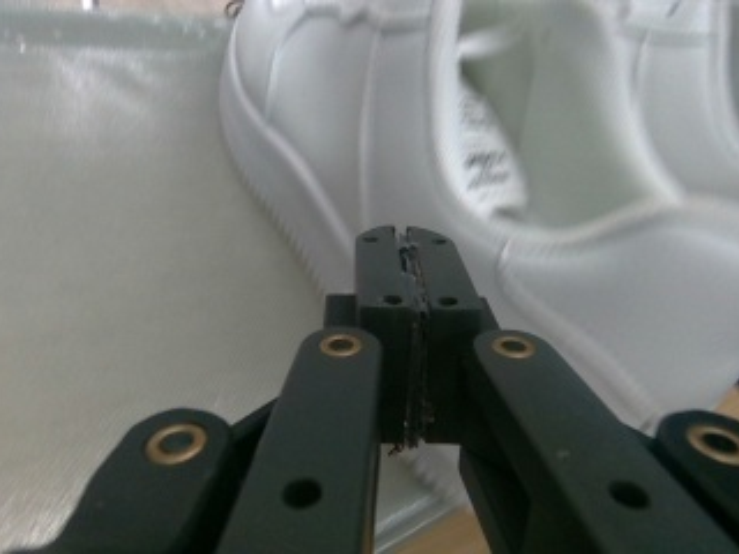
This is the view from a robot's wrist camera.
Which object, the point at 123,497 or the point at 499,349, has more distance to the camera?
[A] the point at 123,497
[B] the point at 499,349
[B] the point at 499,349
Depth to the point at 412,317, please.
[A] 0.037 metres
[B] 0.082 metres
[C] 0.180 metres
[B] 0.082 metres
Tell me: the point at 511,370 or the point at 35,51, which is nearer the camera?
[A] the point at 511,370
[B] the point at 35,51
[A] the point at 511,370
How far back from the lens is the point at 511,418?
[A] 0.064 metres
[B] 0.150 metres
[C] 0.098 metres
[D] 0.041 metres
[A] 0.064 metres
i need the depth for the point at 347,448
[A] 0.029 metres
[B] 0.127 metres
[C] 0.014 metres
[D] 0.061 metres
[D] 0.061 metres
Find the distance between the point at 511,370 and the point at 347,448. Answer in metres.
0.025 metres
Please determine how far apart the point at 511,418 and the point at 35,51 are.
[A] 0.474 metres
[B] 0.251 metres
[B] 0.251 metres
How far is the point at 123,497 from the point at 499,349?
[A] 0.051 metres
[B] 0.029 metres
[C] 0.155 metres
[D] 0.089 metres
[A] 0.051 metres
